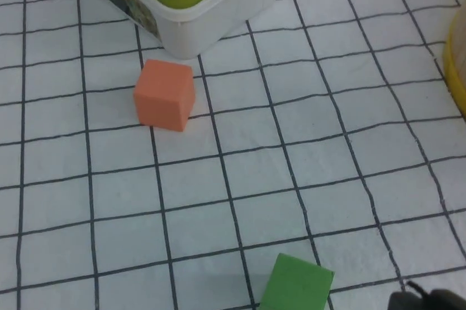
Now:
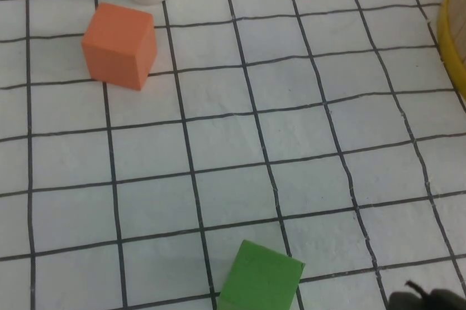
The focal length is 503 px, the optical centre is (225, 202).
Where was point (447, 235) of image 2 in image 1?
[463, 246]
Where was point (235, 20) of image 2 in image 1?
[261, 67]
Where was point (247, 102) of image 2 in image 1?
[276, 137]
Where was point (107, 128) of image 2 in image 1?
[155, 165]
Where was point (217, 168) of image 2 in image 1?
[252, 194]
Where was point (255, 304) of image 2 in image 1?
[292, 309]
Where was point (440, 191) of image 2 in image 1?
[455, 207]
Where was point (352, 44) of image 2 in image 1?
[367, 81]
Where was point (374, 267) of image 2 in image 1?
[397, 277]
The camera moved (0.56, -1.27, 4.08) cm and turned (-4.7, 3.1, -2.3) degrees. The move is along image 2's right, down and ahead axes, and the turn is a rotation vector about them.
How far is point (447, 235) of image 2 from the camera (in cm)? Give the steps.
Match in image 1: (463, 246)
Lens distortion: small
Without the rotation = (463, 246) rotated by (4.7, -3.1, 2.3) degrees = (428, 213)
Disparity in y = 213 - 235 = -22 px
Pixels from centre = 213 - 202 = 11 px
Depth = (focal length × move down - pixels from centre × move ahead) / disparity = (503 × (-1.27) - 11 × 4.08) / (-22) = (-638.81 - 44.88) / (-22) = -683.69 / (-22) = 31.1 cm
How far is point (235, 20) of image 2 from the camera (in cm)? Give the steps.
Match in image 1: (261, 67)
Lens distortion: small
Without the rotation = (261, 67) rotated by (4.7, -3.1, 2.3) degrees = (241, 23)
Disparity in x = 241 - 235 = 6 px, too small to triangulate
Depth by eye ≈ 37.4 cm
